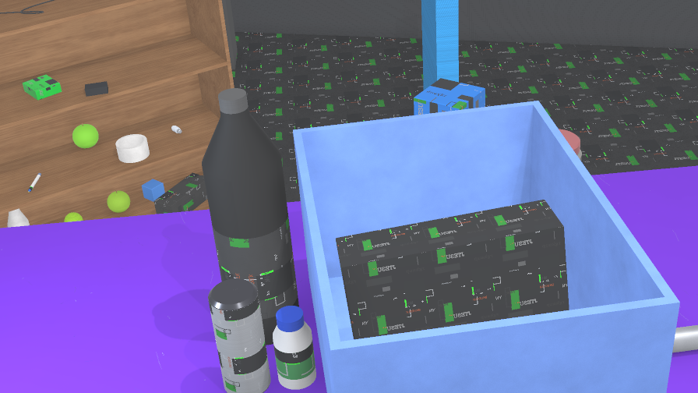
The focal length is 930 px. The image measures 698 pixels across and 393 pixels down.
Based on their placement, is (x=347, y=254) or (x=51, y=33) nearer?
(x=347, y=254)

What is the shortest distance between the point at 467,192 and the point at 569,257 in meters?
0.174

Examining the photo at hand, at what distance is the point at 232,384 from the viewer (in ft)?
3.376

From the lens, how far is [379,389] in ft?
2.628

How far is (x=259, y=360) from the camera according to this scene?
40.18 inches

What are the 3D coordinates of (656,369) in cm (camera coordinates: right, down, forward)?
(27.4, 15.4, 83.2)

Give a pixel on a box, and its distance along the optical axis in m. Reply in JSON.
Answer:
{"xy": [455, 270], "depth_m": 0.864}

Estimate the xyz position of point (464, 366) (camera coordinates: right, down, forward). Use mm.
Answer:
(99, 146, 800)

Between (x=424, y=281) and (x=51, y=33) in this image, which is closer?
(x=424, y=281)

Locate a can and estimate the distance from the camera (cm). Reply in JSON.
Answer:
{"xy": [240, 336], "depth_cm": 99.0}

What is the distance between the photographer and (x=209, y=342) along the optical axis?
1129mm

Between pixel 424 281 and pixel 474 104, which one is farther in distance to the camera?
pixel 474 104

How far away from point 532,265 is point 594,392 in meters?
0.126

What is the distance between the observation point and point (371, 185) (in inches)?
45.43

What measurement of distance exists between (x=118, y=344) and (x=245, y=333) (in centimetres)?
22.9

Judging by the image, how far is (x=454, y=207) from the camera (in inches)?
46.72

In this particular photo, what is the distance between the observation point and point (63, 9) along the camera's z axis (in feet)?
8.265

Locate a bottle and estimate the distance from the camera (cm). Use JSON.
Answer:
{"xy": [294, 348], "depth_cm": 101.9}

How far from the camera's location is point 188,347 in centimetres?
112.4

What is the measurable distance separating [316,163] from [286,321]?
0.213 m
